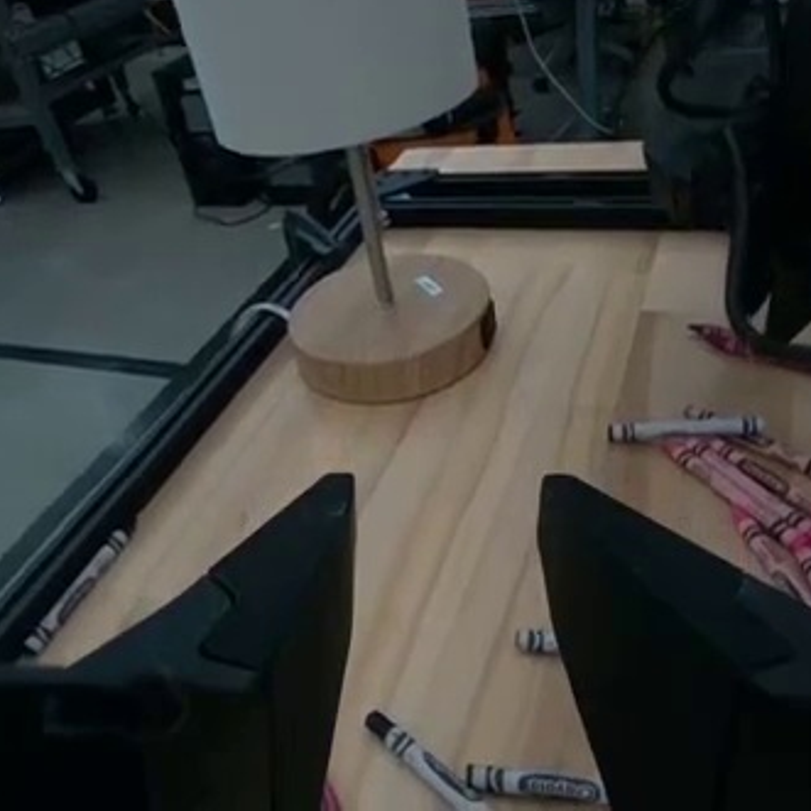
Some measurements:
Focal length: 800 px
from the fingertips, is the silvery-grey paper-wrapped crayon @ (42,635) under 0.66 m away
Yes
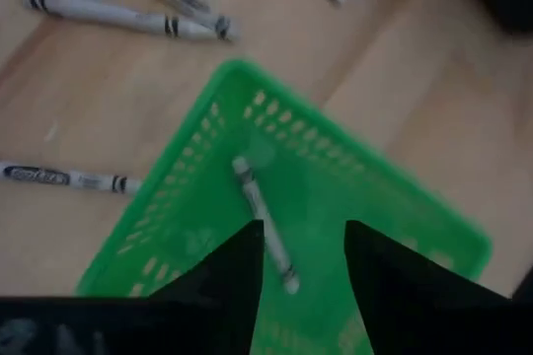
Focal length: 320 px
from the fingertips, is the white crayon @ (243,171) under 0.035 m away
No
